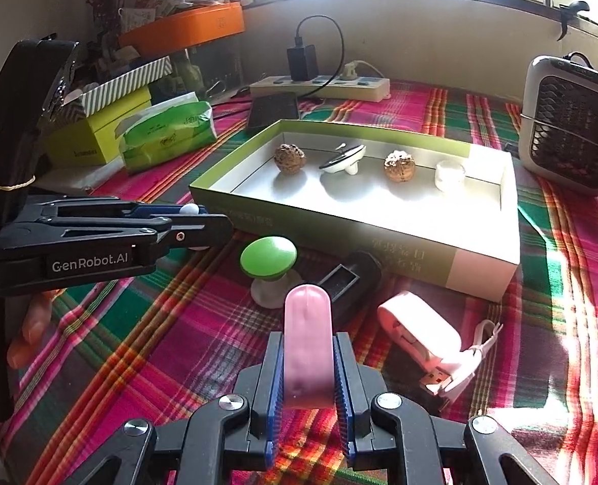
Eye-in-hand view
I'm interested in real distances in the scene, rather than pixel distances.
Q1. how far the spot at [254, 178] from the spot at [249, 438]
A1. 0.265m

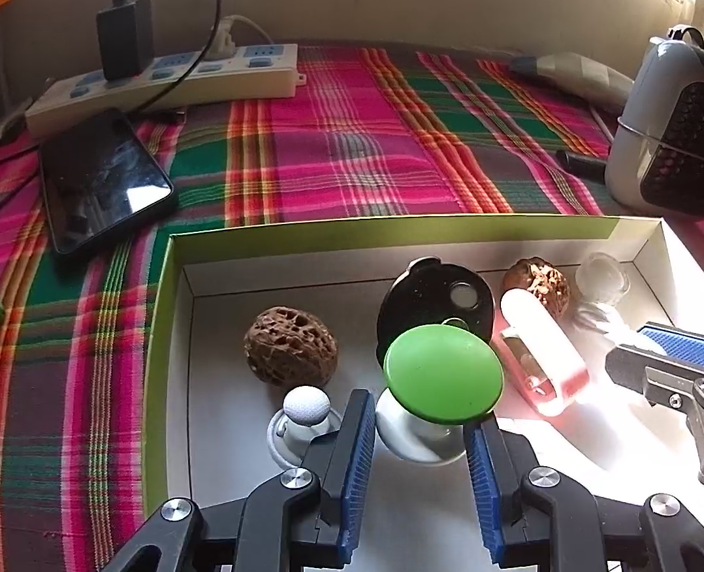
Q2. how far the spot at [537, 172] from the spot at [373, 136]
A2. 0.115m

